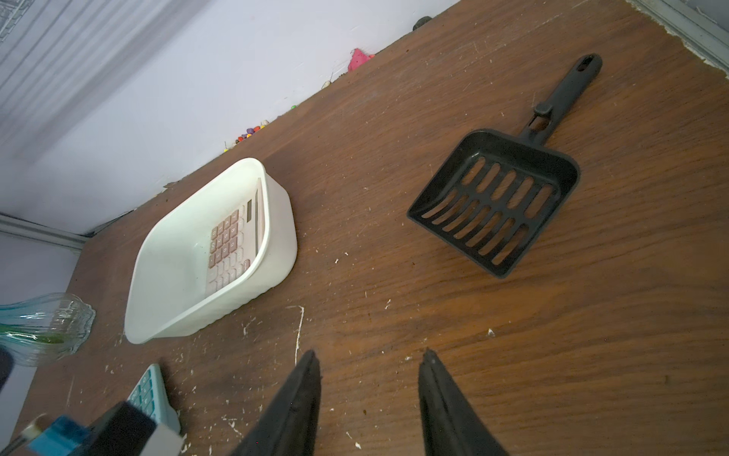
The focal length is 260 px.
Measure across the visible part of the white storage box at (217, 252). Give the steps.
True span ≈ 24.9 cm
Edge pixels: (125, 320), (289, 199)
Span in the image = √((289 - 125)² + (320 - 199)²) = 204 px
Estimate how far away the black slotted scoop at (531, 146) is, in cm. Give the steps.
True span ≈ 21.8 cm
Edge pixels: (454, 246), (601, 58)
Span in the image = √((601 - 454)² + (246 - 58)²) = 239 px
Depth = focal length · true span / span in the image = 260 · 21.8 / 239 = 23.7 cm
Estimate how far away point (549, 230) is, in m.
0.21
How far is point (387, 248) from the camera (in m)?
0.28
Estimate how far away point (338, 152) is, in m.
0.36
